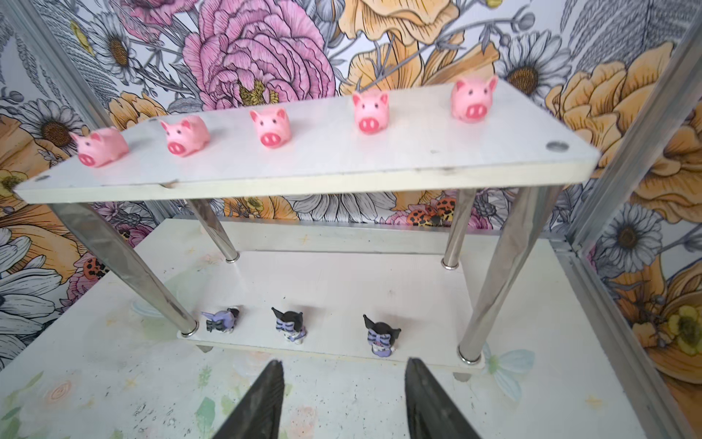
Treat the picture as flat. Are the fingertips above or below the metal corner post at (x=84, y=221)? Below.
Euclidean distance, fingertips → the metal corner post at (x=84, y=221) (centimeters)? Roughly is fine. 36 cm.
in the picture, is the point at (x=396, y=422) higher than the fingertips No.
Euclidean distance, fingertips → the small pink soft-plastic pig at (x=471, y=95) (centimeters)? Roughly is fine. 21 cm.
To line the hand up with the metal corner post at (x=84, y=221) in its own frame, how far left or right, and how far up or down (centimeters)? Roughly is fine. Left 30 cm, then down 3 cm.
